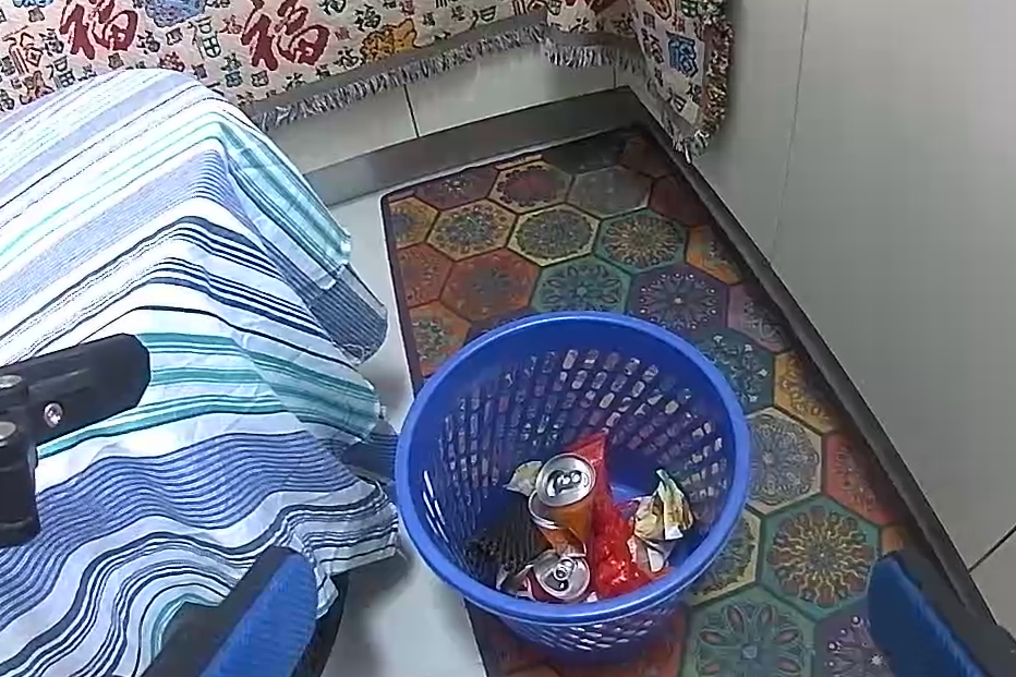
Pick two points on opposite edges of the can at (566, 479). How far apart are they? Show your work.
Actual span ~ 6.5 cm
Edge pixels: (560, 523), (570, 453)
Span in the image = sqrt((570 - 560)**2 + (523 - 453)**2) = 71 px
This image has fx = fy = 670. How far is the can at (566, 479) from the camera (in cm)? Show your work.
Depth = focal length * actual span / span in the image = 670 * 6.5 / 71 = 61.3 cm
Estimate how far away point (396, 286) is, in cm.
95.2
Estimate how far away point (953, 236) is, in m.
0.49
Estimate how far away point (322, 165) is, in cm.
100.4
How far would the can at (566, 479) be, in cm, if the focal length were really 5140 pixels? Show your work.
Depth = focal length * actual span / span in the image = 5140 * 6.5 / 71 = 470.6 cm
